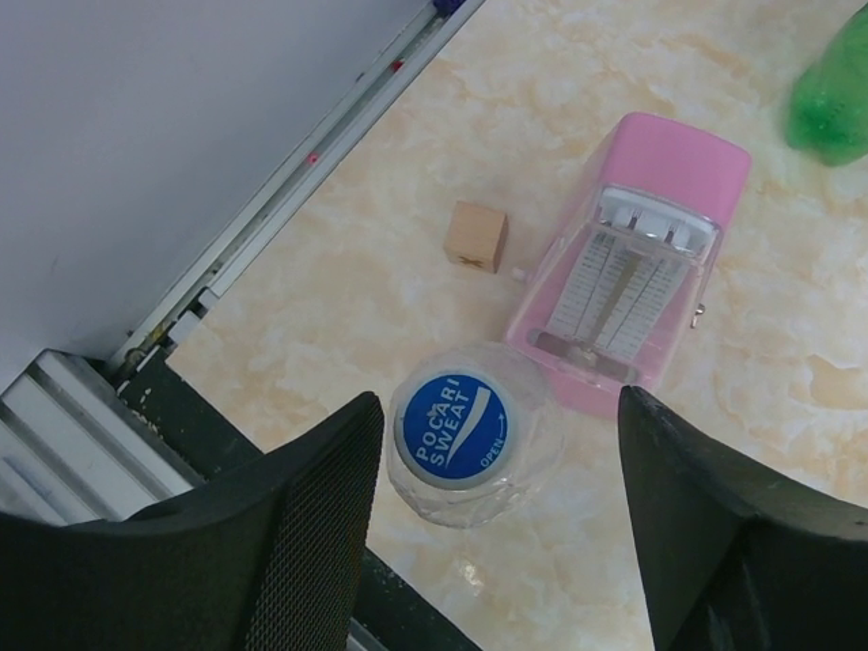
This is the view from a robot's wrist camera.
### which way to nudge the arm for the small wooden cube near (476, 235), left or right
Left

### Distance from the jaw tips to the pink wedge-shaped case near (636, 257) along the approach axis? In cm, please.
4 centimeters

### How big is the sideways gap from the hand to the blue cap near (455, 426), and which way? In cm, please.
Left by 1 centimeter

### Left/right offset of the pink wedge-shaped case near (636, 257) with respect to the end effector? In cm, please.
Right by 4 centimeters

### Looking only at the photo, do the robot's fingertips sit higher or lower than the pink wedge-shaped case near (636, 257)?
Lower

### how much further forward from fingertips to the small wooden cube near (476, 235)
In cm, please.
17 centimeters

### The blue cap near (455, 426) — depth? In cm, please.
14 centimeters

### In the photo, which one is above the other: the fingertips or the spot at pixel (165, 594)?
The fingertips

